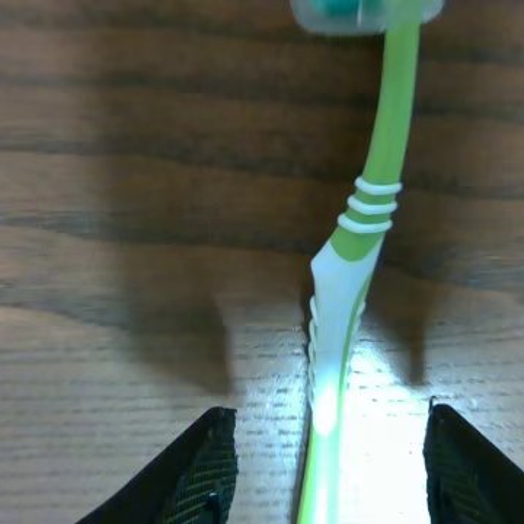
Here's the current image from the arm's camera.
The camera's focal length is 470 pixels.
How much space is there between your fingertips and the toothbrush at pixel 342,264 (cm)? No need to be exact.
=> Close to 4 cm.
